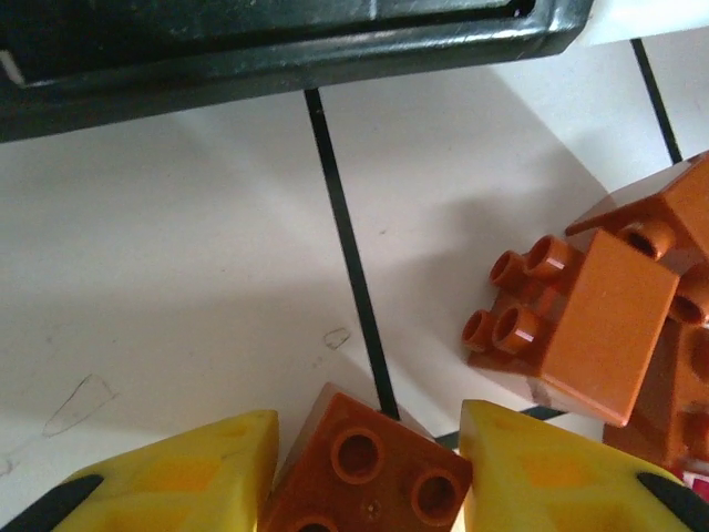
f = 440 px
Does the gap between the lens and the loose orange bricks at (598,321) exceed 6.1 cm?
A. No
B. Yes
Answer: B.
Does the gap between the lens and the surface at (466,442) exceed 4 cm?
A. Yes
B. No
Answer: A.
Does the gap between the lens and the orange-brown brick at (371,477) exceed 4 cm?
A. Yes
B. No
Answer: A.
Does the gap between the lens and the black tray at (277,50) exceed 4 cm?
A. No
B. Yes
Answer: B.
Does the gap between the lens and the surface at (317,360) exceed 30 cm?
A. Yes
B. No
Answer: B.
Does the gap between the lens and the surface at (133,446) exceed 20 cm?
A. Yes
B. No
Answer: B.
